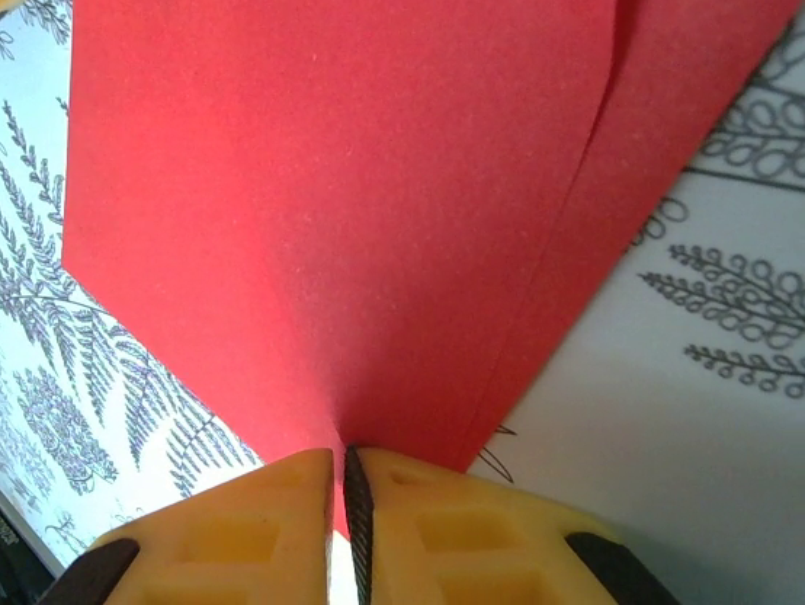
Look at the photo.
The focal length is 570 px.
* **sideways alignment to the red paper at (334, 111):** 2mm left
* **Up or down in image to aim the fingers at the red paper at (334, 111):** Up
